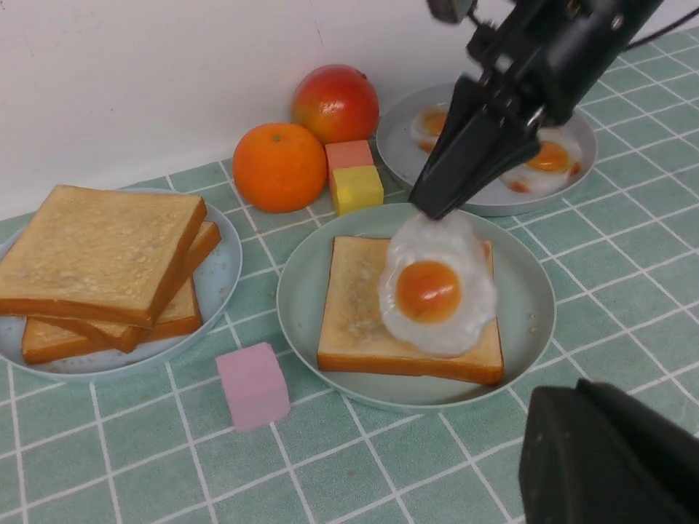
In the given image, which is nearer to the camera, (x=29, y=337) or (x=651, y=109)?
(x=29, y=337)

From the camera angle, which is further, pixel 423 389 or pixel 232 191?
pixel 232 191

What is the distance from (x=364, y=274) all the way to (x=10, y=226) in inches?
12.58

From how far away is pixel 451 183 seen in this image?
401mm

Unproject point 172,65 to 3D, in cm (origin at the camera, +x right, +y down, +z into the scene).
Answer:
(-14.5, -16.2, 53.9)

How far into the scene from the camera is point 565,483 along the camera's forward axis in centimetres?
9.1

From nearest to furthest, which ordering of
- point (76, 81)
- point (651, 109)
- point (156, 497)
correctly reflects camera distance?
point (156, 497), point (76, 81), point (651, 109)

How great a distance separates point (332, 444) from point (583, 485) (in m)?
0.328

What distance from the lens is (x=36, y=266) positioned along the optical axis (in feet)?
1.415

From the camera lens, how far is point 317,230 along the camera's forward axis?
0.509 metres

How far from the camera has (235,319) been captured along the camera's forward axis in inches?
18.75

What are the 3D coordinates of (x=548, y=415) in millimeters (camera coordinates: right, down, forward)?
(31, 24, 106)

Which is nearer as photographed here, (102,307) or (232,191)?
(102,307)

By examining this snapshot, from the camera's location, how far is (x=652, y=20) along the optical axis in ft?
2.534

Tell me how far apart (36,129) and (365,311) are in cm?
30.8

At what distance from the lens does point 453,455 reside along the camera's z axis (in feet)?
1.309

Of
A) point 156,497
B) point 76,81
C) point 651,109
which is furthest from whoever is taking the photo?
point 651,109

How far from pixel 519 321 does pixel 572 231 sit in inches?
4.68

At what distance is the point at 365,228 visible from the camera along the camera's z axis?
51.9cm

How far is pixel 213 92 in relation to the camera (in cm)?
57.1

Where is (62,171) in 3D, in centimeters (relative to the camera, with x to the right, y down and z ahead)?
(-24.7, -7.8, 55.9)

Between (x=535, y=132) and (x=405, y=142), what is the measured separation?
9.45 inches

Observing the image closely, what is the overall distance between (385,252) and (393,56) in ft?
0.767
